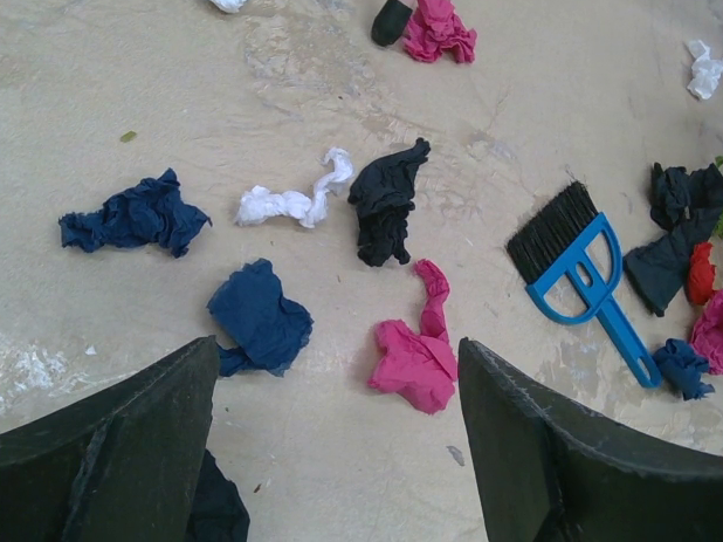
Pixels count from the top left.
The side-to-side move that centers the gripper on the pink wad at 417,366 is 4 cm right.
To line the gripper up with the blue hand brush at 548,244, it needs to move 14 cm right.
